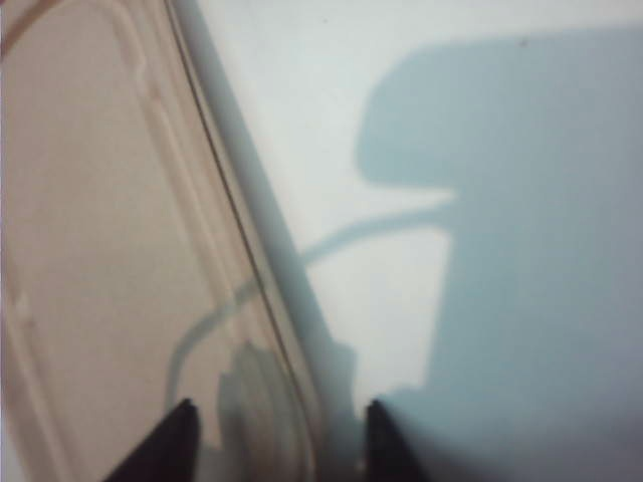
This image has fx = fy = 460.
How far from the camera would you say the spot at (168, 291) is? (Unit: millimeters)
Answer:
125 mm
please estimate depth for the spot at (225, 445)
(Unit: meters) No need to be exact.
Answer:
0.11 m
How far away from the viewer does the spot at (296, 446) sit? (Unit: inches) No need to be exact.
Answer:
4 in
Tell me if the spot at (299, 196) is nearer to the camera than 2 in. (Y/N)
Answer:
N
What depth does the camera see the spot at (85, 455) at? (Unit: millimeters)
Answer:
150 mm
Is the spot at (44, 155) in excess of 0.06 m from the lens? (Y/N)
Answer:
Y
